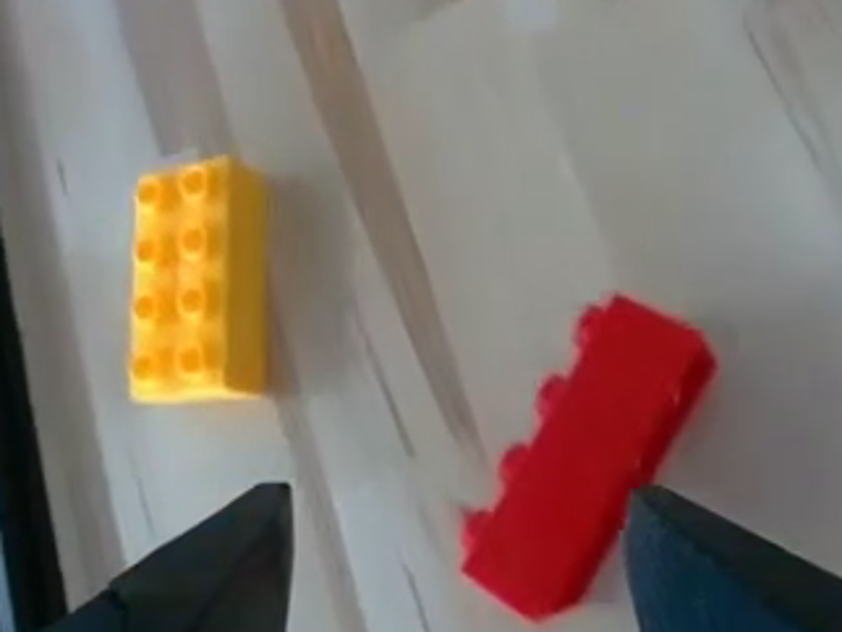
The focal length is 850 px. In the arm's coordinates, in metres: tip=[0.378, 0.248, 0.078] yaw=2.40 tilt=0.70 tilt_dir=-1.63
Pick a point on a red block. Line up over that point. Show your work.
Red block: pixel (589, 450)
Going straight down, the gripper lands at: (592, 528)
Gap right in the picture ≈ 0.001 m
Gap up in the picture ≈ 0.014 m
Picture right, in the arm's axes = (cos(yaw), sin(yaw)) = (cos(2.40), sin(2.40)) = (-0.737, 0.675)
Picture up, in the arm's axes = (-sin(yaw), cos(yaw)) = (-0.675, -0.737)
Move = gap right × picture right + gap up × picture up = 0.001 × (-0.737, 0.675) + 0.014 × (-0.675, -0.737) = (-0.010, -0.010) m
New position = tip + move = (0.378, 0.248) + (-0.010, -0.010) = (0.368, 0.238) m
Distance to move = √((-0.010)² + (-0.010)²) = 0.014 m
Lined up already (within 0.02 m)? 0.014 < 0.02, so yes
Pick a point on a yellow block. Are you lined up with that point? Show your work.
Yellow block: pixel (197, 278)
Going straight down, the gripper lands at: (592, 528)
Gap right in the picture ≈ -0.105 m
Gap up in the picture ≈ 0.065 m
Picture right, in the arm's axes = (cos(yaw), sin(yaw)) = (cos(2.40), sin(2.40)) = (-0.737, 0.675)
Picture up, in the arm's axes = (-sin(yaw), cos(yaw)) = (-0.675, -0.737)
Move = gap right × picture right + gap up × picture up = -0.105 × (-0.737, 0.675) + 0.065 × (-0.675, -0.737) = (0.034, -0.119) m
New position = tip + move = (0.378, 0.248) + (0.034, -0.119) = (0.412, 0.129) m
Distance to move = √(0.034² + (-0.119)²) = 0.124 m
Lined up (within 0.02 m)? 0.124 ≥ 0.02, so no
